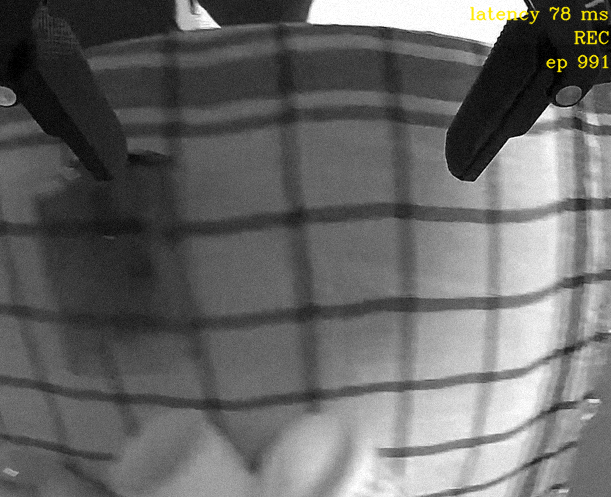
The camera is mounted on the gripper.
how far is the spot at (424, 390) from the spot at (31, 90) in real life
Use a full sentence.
The distance separating the spot at (31, 90) and the spot at (424, 390) is roughly 24.9cm.
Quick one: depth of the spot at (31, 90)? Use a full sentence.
The spot at (31, 90) is at a depth of 6.2cm.
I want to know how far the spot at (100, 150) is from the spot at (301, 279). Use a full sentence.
The spot at (301, 279) lies at a distance from the spot at (100, 150) of about 13.8cm.
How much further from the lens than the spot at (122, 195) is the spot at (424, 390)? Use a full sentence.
Compared with the spot at (122, 195), the spot at (424, 390) is farther from the lens by 3.8cm.
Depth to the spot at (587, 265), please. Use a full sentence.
Seen from the camera, the spot at (587, 265) lies at a depth of 23.0cm.
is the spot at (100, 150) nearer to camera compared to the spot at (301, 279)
Yes
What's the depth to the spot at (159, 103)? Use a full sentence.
In camera coordinates, the spot at (159, 103) has a depth of 18.7cm.
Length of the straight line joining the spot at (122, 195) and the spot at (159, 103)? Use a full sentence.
Measured point to point, the spot at (122, 195) and the spot at (159, 103) are 5.3cm apart.
